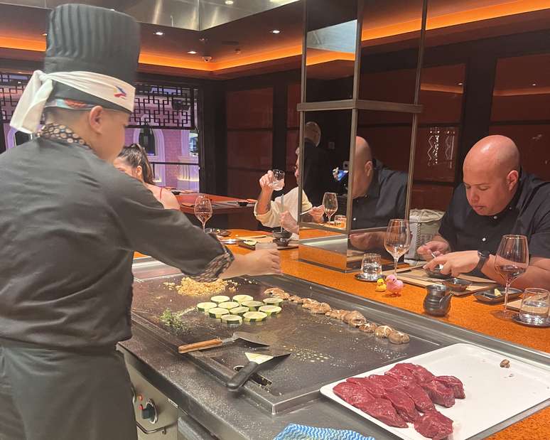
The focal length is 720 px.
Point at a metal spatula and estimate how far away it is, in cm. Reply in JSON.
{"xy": [222, 342], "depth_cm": 177.4}
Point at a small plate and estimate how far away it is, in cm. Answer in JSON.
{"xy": [494, 298], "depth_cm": 210.0}
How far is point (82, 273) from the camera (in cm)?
148.3
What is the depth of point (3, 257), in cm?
148.5
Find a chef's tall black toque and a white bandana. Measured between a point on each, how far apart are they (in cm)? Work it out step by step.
Chef's tall black toque: pixel (91, 47), depth: about 153.4 cm
White bandana: pixel (69, 79), depth: about 151.6 cm
Gap in the image plane: about 8.1 cm
Depth gap = 153.4 - 151.6 = 1.8 cm
Total distance = sqrt(gap in the image plane^2 + depth gap^2) = sqrt(8.1^2 + 1.8^2) = 8.3 cm
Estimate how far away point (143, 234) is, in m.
1.525
